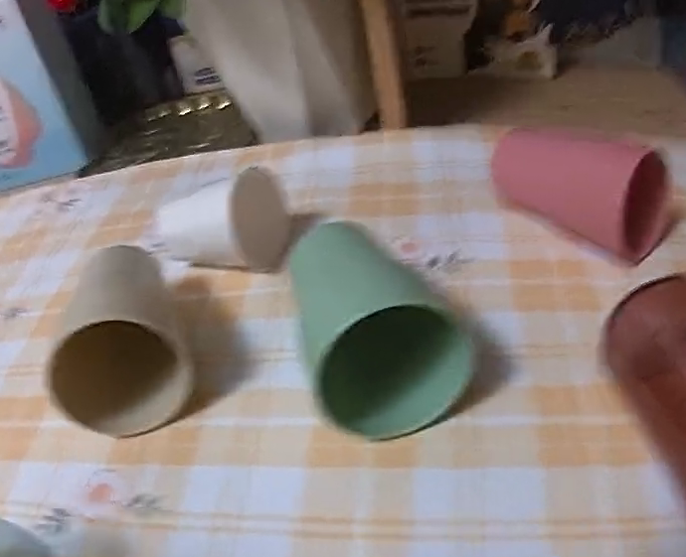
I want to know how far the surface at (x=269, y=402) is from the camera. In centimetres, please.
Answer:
Around 30.3 centimetres.
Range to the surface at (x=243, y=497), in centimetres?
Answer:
That's 25.9 centimetres.
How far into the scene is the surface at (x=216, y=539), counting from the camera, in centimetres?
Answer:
About 24.3 centimetres from the camera.
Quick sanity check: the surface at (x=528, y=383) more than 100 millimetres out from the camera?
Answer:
yes
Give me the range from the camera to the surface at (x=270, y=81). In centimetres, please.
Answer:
53.0 centimetres.
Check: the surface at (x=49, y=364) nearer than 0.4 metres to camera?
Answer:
yes
